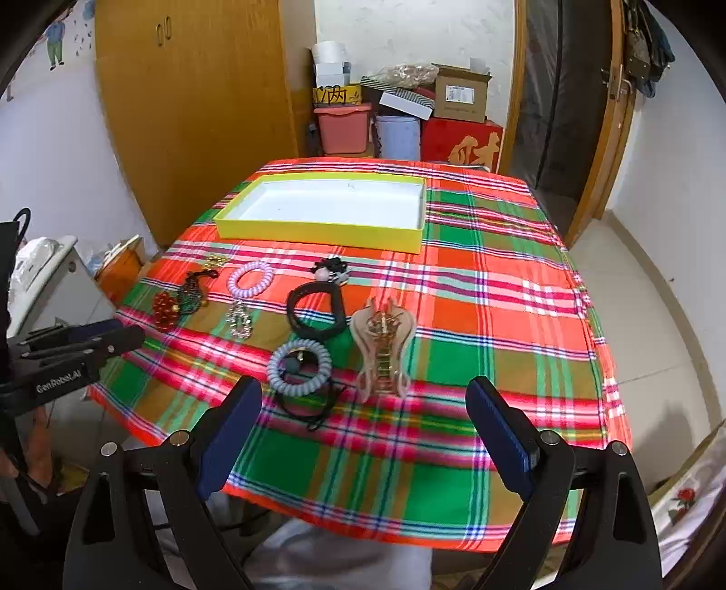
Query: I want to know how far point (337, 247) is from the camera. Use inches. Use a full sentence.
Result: From the viewpoint of this photo, point (337, 247) is 13.0 inches away.
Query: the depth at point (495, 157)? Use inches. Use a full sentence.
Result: In camera coordinates, point (495, 157) has a depth of 43.7 inches.
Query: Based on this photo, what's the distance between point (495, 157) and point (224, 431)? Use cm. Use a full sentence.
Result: A straight line from point (495, 157) to point (224, 431) would be 145.9 centimetres long.
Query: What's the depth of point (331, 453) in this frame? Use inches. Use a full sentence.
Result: The distance from the camera to point (331, 453) is 6.9 inches.
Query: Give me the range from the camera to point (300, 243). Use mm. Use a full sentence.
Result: Along the camera's viewing axis, point (300, 243) is 341 millimetres out.
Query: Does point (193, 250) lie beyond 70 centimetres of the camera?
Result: nope
